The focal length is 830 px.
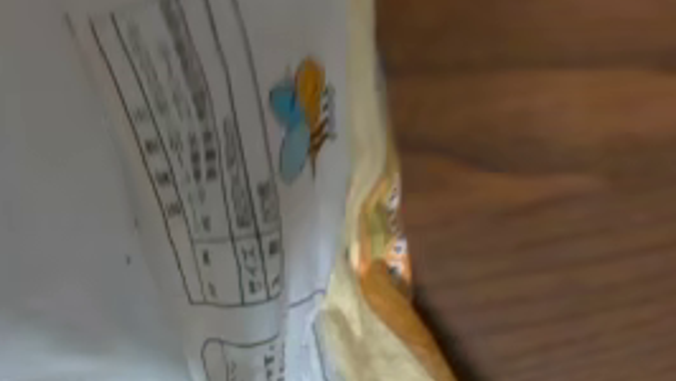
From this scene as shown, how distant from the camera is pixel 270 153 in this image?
11.3 centimetres

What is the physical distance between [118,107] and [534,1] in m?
0.093

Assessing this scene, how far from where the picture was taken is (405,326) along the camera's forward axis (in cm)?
14.2

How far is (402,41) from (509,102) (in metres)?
0.024

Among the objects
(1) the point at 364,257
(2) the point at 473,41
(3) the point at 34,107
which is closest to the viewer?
(3) the point at 34,107

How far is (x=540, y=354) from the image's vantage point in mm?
175

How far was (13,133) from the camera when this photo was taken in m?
0.101

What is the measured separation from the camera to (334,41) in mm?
116

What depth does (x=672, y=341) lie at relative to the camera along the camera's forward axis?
7.21 inches

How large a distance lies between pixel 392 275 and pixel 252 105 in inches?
2.04

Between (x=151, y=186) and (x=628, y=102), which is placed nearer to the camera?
(x=151, y=186)

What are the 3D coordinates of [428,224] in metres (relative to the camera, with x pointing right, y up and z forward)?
(0.017, -0.007, 0.165)

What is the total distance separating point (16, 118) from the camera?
10.1 centimetres

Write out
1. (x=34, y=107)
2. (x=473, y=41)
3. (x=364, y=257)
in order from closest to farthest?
(x=34, y=107) < (x=364, y=257) < (x=473, y=41)

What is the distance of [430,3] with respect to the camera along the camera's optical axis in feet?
0.530

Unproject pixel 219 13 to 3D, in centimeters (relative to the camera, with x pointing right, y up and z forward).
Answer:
(-1.6, 2.3, 10.8)

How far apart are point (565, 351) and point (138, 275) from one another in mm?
102

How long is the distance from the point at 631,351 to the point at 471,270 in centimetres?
4.0

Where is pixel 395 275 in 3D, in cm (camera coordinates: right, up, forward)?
(0.9, -1.5, 15.0)

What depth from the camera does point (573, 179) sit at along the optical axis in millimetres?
173

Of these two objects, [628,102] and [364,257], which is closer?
[364,257]

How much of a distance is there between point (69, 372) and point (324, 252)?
4.0cm

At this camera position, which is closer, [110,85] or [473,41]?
[110,85]
